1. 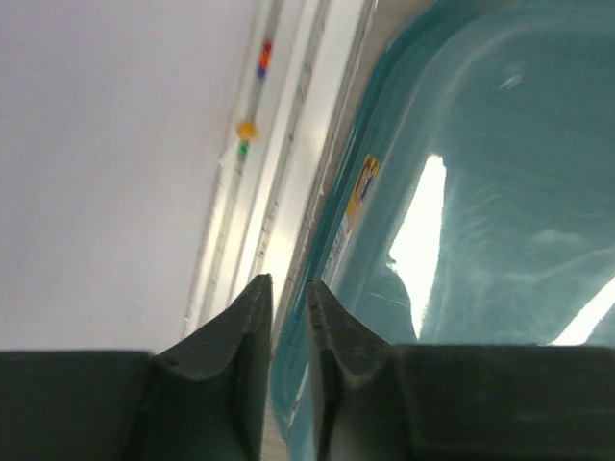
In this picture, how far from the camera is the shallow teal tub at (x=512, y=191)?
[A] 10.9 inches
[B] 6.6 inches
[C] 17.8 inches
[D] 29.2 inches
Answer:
A
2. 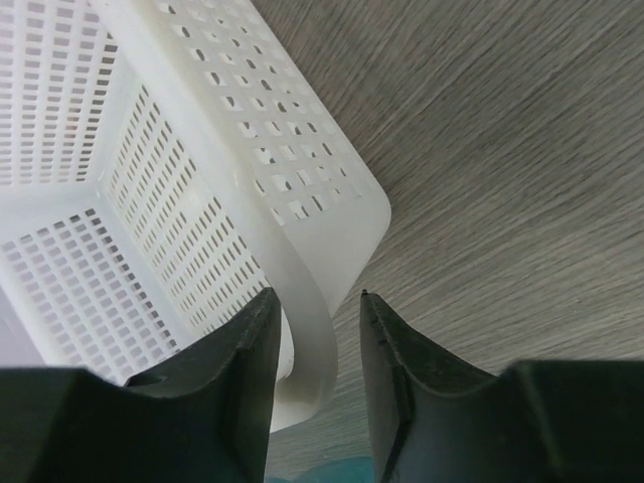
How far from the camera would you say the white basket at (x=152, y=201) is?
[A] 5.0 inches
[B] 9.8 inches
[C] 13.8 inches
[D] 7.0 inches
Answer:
C
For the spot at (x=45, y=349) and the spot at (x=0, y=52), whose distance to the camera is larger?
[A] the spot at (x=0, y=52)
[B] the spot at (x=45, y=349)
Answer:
B
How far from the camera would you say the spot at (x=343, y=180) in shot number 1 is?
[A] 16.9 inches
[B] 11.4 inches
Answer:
B
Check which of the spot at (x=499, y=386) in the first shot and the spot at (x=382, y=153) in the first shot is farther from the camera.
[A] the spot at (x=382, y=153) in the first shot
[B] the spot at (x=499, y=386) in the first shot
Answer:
A
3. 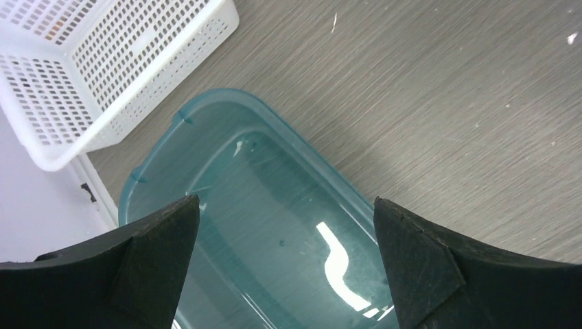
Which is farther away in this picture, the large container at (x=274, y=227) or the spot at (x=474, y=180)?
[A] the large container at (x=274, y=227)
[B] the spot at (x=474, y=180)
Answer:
A
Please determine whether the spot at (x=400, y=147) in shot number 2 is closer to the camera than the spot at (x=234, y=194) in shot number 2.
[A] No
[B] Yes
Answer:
A
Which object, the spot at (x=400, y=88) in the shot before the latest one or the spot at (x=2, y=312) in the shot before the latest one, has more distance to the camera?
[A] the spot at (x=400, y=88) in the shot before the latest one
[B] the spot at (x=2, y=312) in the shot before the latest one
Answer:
B
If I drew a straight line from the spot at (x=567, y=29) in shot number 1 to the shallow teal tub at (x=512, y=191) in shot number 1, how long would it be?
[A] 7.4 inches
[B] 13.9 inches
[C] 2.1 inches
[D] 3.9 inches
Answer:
D
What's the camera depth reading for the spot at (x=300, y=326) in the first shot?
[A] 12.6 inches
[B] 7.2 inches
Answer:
A
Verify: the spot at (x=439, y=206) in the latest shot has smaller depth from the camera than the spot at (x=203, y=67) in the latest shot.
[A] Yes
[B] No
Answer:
A
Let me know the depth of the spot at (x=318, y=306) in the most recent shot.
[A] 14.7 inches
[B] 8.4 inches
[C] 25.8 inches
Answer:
A
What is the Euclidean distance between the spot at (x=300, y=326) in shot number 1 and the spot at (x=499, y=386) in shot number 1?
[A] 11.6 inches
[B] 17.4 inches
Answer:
A
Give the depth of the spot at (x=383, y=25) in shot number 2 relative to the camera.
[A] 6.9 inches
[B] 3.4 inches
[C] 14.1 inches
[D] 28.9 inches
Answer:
A
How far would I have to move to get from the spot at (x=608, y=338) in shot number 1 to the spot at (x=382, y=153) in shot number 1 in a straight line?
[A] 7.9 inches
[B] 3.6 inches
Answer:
A
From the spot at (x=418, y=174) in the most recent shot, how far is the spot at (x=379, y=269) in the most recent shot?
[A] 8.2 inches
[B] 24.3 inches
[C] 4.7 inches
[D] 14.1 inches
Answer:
C
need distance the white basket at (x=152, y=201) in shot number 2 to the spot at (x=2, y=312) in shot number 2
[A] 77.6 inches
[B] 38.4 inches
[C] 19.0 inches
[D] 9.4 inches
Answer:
D
